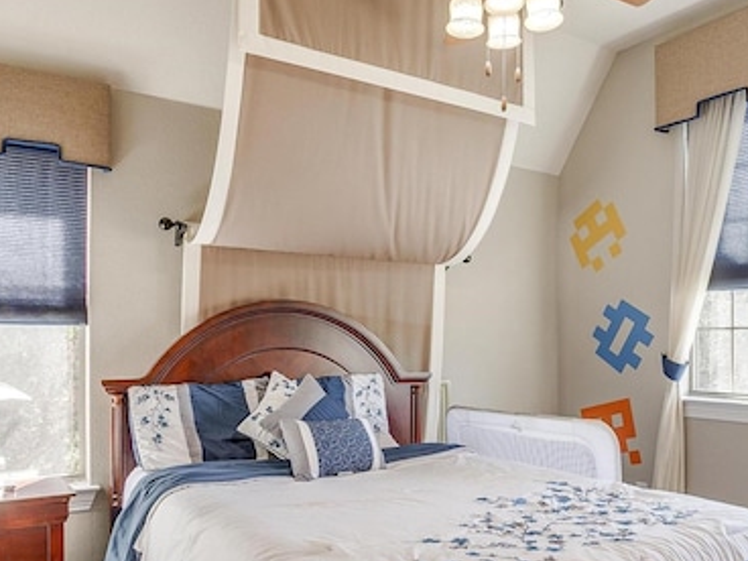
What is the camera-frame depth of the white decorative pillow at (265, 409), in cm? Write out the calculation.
Edge pixels: (273, 371), (260, 451)
Real size parallel to the image plane ≈ 35.8 cm
Size in pixels = √((273 - 260)² + (451 - 371)²) = 81 px
Focal length ≈ 680 px
Distance from the camera = focal length · real size / size in pixels = 680 · 35.8 / 81 = 300.5 cm
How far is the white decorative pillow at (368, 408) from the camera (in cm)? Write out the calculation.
Edge pixels: (368, 373), (384, 449)
Real size parallel to the image plane ≈ 38.2 cm
Size in pixels = √((384 - 368)² + (449 - 373)²) = 78 px
Distance from the camera = focal length · real size / size in pixels = 680 · 38.2 / 78 = 333.0 cm
